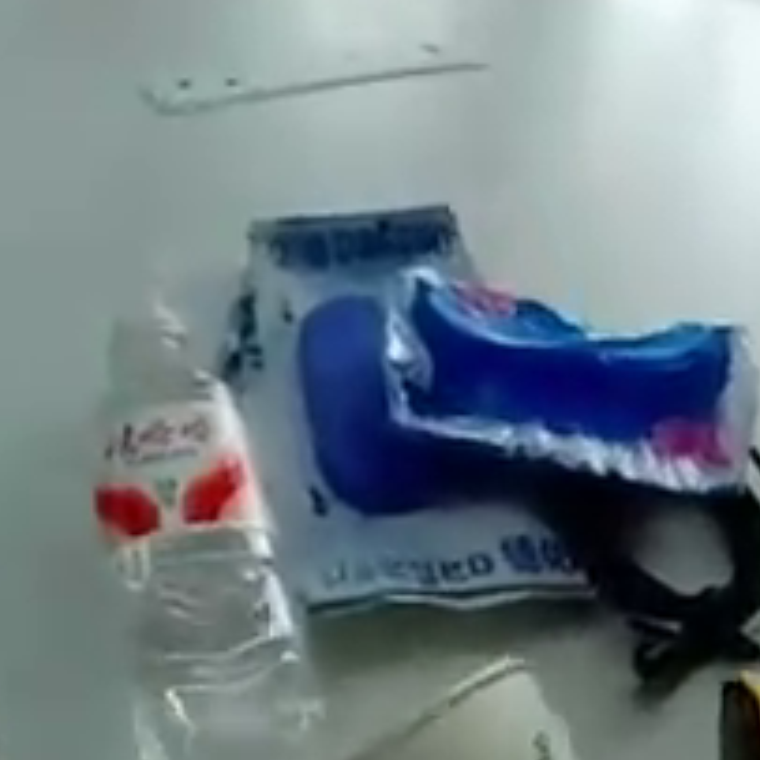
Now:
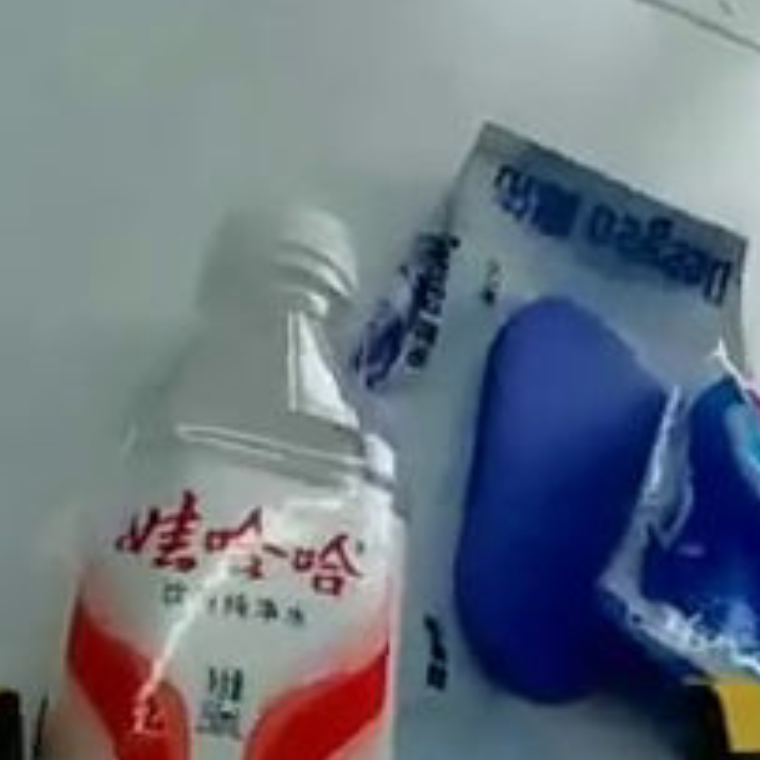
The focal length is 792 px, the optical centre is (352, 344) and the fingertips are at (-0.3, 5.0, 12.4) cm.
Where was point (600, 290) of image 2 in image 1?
[358, 281]
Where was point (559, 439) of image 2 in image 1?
[352, 366]
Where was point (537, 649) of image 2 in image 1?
[380, 478]
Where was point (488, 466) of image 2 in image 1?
[315, 398]
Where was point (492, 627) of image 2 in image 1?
[350, 478]
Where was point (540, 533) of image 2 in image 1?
[358, 417]
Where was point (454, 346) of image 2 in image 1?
[276, 350]
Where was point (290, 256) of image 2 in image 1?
[154, 325]
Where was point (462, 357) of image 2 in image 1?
[283, 354]
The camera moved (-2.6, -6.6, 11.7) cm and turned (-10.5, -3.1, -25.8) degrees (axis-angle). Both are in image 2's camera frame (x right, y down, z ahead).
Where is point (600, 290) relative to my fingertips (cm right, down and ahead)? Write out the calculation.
Match in image 1: (358, 281)
Lens distortion: small
Without the rotation = (358, 281) rotated by (10.5, 3.1, 25.8) degrees = (461, 155)
Parallax in x = 461 - 600 = -139 px
Pixels from centre = 461 - 352 = 109 px
Depth = (focal length * move right - pixels from centre * move ahead) / parallax = (792 * (-2.6) - 109 * 11.7) / (-139) = (-2059.2 - 1275.3) / (-139) = -3334.5 / (-139) = 24.0 cm
Right of the camera ≈ 7.8 cm
Down from the camera ≈ -1.7 cm
From the fingertips = (right, down, depth) - fingertips = (7.8, -1.7, 24.0) - (-0.3, 5.0, 12.4) = (8.1, -6.7, 11.6) cm
Would closing now pinch that exact spot? no
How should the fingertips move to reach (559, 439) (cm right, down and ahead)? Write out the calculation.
Match in image 1: (352, 366)
Lens distortion: small
Without the rotation = (352, 366) rotated by (10.5, 3.1, 25.8) degrees = (417, 232)
Parallax in y = 232 - 439 = -207 px
Pixels from centre = 232 - 344 = -112 px
Depth = (focal length * move down - pixels from centre * move ahead) / parallax = (792 * (-6.6) - (-112) * 11.7) / (-207) = (-5227.2 - (-1310.4)) / (-207) = -3916.8 / (-207) = 18.9 cm
Right of the camera ≈ 5.1 cm
Down from the camera ≈ 2.3 cm
From the fingertips = (right, down, depth) - fingertips = (5.1, 2.3, 18.9) - (-0.3, 5.0, 12.4) = (5.4, -2.7, 6.5) cm
Would closing now pinch that exact spot? no
